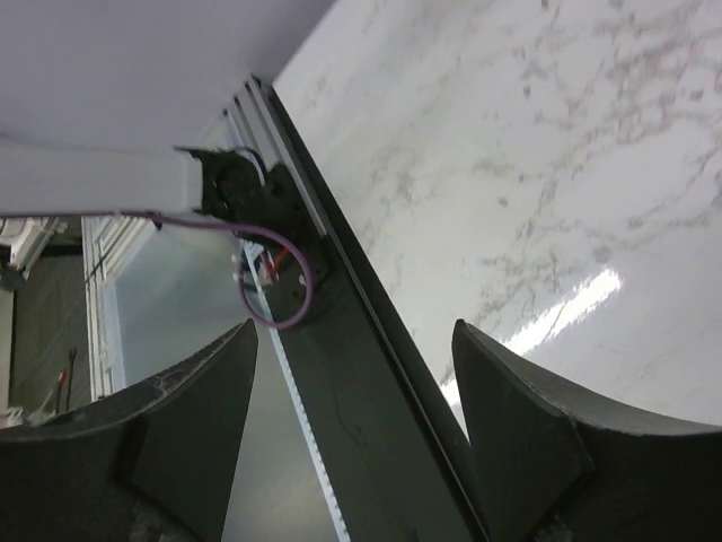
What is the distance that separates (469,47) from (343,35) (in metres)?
0.208

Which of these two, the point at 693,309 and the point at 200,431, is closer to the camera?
the point at 200,431

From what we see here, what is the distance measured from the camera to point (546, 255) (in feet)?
1.143

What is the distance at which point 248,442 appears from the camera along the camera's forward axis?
50.8 cm

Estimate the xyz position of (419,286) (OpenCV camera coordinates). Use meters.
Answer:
(0.057, 0.013, 0.418)

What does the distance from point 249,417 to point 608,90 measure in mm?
484

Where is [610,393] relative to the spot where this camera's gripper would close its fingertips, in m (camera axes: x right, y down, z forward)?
(0.174, 0.062, 0.150)

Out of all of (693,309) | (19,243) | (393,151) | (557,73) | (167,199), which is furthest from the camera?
(19,243)

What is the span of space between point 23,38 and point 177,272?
1.173ft

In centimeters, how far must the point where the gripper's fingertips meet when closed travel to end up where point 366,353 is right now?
29.2

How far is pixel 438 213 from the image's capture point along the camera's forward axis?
0.422 meters

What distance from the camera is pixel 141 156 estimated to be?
38.8 centimetres

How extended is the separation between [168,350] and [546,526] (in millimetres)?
674

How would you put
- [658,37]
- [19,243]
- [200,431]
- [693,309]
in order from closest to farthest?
[200,431], [693,309], [658,37], [19,243]

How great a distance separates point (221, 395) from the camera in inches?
4.37

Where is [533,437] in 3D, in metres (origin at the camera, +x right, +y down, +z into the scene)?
(0.033, 0.031, 0.082)

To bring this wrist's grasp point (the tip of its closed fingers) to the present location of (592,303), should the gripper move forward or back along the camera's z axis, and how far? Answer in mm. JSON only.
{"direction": "forward", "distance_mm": 170}

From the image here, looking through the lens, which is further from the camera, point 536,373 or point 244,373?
point 244,373

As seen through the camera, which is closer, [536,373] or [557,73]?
[536,373]

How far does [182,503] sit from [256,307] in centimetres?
48.4

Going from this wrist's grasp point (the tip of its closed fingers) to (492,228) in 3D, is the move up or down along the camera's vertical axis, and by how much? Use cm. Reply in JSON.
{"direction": "up", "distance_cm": 5.8}

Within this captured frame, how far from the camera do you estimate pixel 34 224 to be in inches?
45.67

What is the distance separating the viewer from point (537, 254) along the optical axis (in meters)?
0.353

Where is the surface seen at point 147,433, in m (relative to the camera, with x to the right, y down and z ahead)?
(-0.035, 0.027, 0.073)

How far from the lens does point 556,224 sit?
1.145ft

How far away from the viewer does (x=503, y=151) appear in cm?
39.4

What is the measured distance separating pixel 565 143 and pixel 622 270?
115mm
